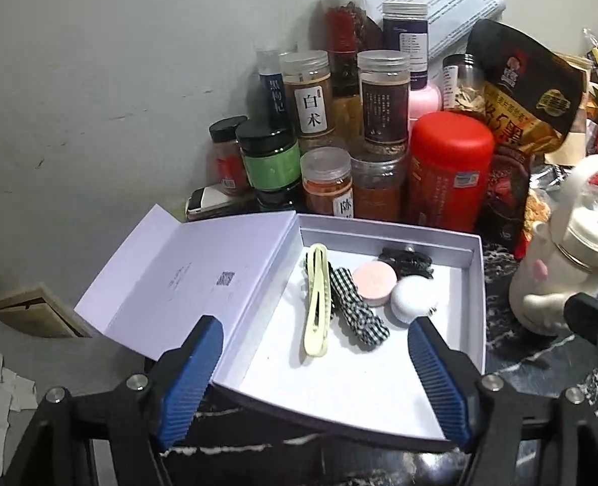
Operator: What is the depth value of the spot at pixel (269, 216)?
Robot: about 39.2 cm
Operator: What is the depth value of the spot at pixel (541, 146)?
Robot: about 24.9 cm
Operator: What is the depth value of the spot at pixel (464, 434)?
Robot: about 5.9 cm
